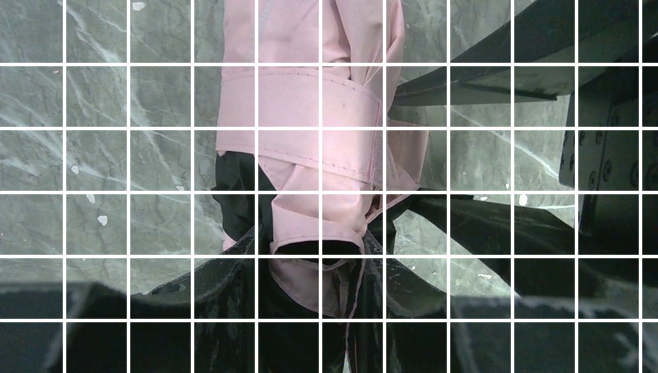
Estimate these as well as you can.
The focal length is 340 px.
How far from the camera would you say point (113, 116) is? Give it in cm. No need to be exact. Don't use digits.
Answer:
fourteen centimetres
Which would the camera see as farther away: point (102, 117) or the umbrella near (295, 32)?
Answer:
point (102, 117)
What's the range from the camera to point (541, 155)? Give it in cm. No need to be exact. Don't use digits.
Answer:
twenty centimetres
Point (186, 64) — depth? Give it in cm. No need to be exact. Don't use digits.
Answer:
fifteen centimetres
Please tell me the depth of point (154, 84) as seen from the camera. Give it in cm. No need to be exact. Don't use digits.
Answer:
fourteen centimetres
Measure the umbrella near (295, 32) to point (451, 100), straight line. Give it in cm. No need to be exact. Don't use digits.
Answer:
eight centimetres
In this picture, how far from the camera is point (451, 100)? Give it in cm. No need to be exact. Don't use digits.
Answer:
fifteen centimetres
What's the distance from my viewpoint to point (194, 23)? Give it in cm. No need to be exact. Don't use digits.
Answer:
fifteen centimetres
